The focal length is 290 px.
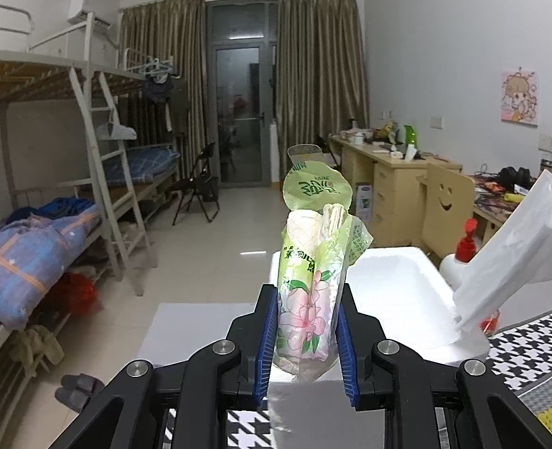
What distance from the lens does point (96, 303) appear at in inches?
63.42

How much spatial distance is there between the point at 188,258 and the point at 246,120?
2.255 metres

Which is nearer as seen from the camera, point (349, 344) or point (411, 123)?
point (349, 344)

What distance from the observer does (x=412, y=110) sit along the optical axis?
2.348 metres

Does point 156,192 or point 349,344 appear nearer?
point 349,344

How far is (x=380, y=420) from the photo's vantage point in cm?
18.8

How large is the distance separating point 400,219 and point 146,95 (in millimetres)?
2500

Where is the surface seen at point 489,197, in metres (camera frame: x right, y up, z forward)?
(0.919, 0.113, 0.998)

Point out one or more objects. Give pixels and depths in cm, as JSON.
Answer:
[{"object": "white foam box", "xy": [401, 290], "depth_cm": 30.9}]

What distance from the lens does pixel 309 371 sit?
107 millimetres

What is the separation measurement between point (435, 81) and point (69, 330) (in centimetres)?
317.7

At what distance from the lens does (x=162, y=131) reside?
3464mm

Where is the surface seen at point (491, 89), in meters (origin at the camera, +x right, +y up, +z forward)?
(1.308, 0.837, 1.266)

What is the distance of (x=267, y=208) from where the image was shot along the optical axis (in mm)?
3195

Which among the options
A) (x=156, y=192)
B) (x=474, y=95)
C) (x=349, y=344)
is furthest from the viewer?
(x=156, y=192)

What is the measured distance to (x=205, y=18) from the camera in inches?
118.31

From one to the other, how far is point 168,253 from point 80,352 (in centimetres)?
119.7

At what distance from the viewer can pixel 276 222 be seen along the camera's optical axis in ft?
9.187
